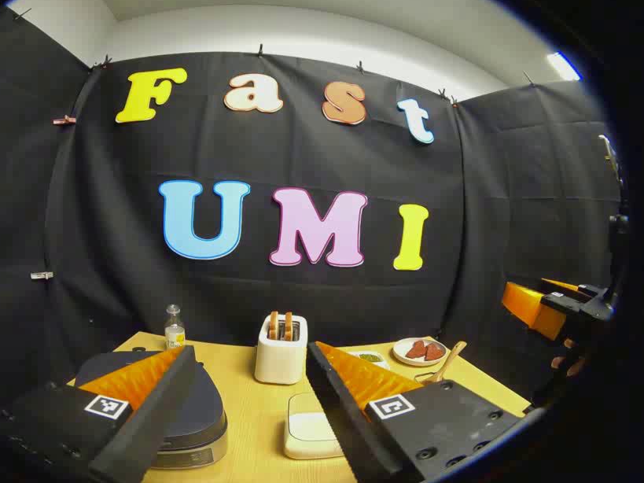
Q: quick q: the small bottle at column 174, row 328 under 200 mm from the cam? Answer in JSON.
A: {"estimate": false}
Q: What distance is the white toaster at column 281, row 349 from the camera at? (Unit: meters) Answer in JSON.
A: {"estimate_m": 0.553}
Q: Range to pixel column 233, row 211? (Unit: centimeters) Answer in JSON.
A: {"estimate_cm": 82.0}
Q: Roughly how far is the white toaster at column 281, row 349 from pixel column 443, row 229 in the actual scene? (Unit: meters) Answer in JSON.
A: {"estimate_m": 0.873}
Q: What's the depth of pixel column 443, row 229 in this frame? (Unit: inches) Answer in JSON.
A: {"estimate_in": 40.7}
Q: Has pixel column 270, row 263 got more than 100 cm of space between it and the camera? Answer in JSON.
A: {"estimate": false}
